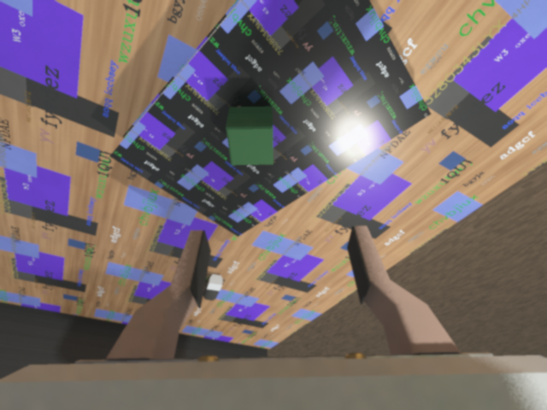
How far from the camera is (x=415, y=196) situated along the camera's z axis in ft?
1.01

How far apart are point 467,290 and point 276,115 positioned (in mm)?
2383

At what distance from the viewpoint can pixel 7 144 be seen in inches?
9.96

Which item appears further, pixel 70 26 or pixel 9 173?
pixel 9 173

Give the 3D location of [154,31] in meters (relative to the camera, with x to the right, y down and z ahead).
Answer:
(-0.081, -0.118, 0.194)

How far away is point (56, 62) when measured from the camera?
206 millimetres

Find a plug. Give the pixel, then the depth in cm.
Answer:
(213, 287), 39.9 cm

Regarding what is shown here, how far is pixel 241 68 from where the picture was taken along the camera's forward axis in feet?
0.60

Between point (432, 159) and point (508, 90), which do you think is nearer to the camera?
point (508, 90)

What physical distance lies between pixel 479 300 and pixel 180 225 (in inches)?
99.94

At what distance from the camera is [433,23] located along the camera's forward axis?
0.19 m

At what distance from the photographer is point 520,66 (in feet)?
0.70

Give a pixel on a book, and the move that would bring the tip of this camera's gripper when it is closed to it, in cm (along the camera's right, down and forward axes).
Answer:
(309, 92), offset (2.3, -9.1, 7.4)

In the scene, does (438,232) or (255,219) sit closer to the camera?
(255,219)

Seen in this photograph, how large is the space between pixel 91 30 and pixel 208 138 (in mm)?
103

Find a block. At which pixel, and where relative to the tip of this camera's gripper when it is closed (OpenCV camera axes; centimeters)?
[250,135], offset (-1.7, -5.9, 6.2)

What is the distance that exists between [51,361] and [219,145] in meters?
0.50

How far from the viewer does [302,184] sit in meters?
0.25

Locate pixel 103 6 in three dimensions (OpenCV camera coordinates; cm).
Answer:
(-10.9, -12.8, 18.3)

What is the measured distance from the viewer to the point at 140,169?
0.24 m
